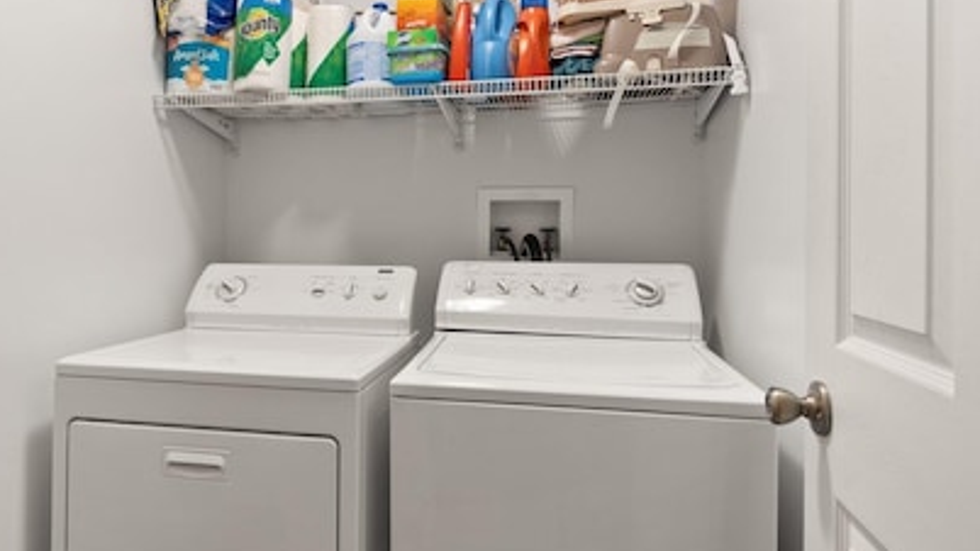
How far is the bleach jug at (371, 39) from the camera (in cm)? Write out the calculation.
Edges: (371, 3), (366, 86)
Physical size ~ 23.6 cm
Size in the image = sqrt((371 - 366)**2 + (86 - 3)**2) = 83 px
Focal length ~ 640 px
Depth = focal length * physical size / size in the image = 640 * 23.6 / 83 = 182.0 cm
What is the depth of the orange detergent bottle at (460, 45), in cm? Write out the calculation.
Edges: (463, 0), (457, 82)
Physical size ~ 23.8 cm
Size in the image = sqrt((463 - 457)**2 + (82 - 0)**2) = 82 px
Depth = focal length * physical size / size in the image = 640 * 23.8 / 82 = 185.8 cm
